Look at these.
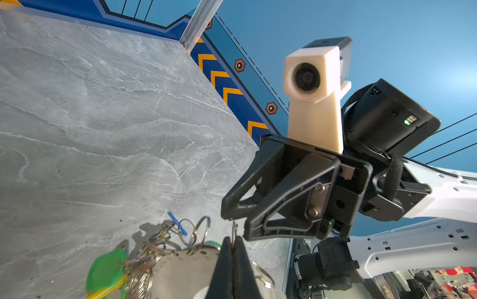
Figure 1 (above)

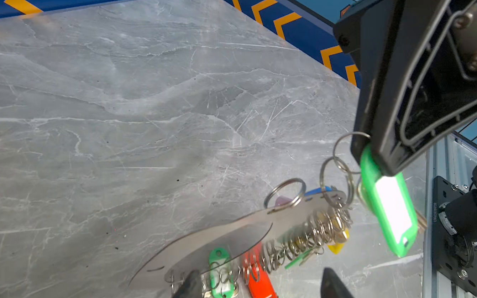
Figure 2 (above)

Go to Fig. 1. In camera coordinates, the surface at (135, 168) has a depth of 289 mm.
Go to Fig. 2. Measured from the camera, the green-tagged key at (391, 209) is 93 mm away.
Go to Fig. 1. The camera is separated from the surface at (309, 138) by 157 mm.
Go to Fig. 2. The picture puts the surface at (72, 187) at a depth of 274 mm.
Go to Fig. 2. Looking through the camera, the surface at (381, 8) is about 113 mm away.
